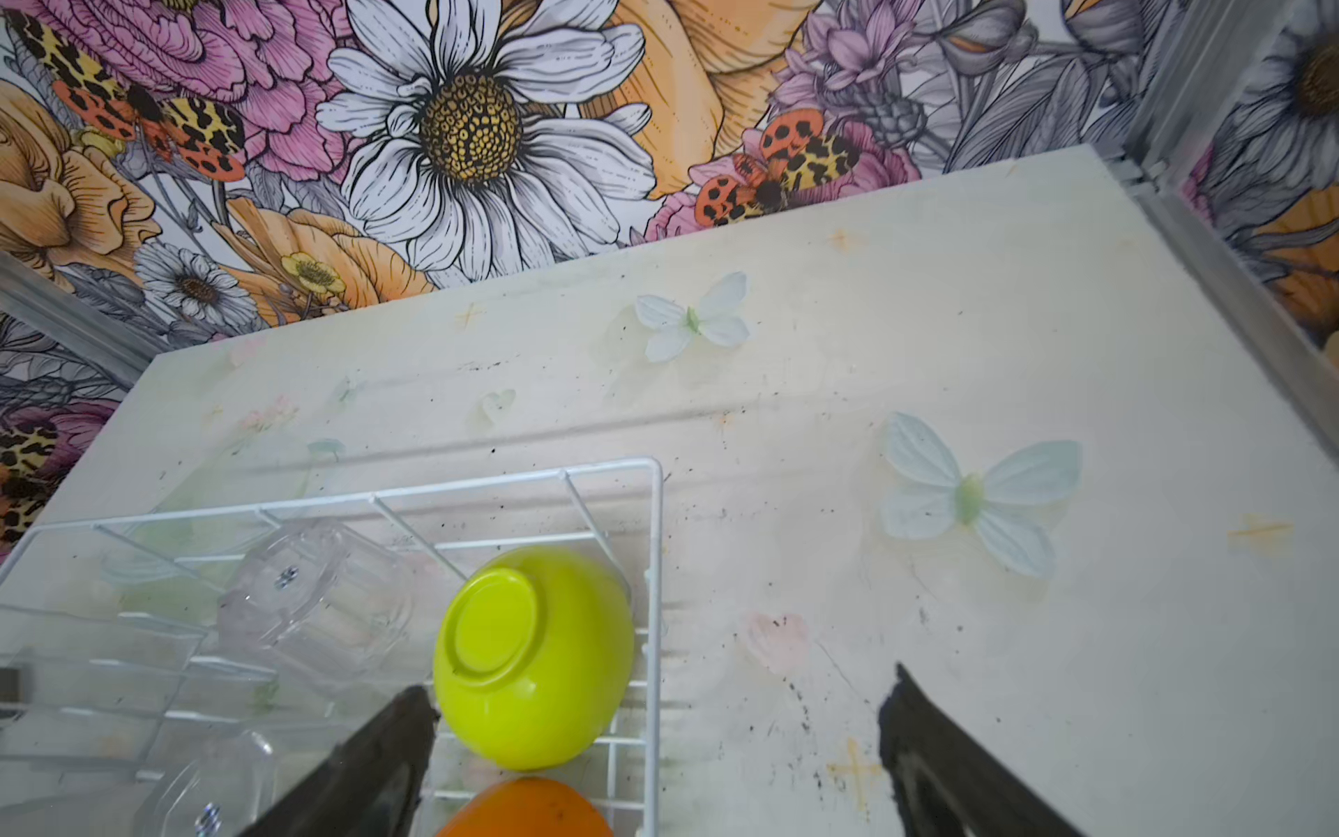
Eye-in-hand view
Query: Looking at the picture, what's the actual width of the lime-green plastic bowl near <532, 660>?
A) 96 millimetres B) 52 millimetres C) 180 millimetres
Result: A
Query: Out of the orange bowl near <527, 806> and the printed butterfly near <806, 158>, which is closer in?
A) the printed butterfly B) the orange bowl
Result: B
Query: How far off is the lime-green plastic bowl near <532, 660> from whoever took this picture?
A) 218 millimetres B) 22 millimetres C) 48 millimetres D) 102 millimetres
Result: A
